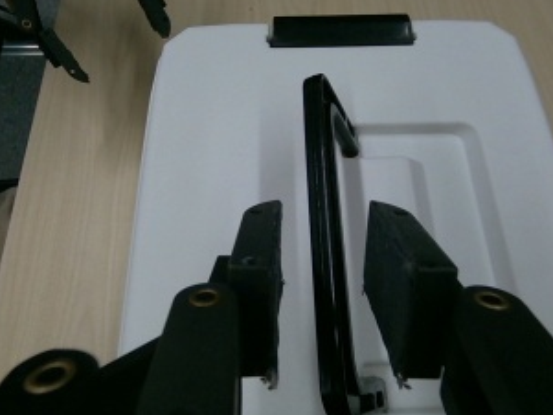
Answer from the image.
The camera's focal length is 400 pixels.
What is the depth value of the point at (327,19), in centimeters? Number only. 19.1
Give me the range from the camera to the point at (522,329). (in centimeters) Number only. 6.1
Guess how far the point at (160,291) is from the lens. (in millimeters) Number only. 148
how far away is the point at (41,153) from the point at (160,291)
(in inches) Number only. 10.1
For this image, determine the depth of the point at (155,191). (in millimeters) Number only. 165
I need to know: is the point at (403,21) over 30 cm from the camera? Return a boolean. False
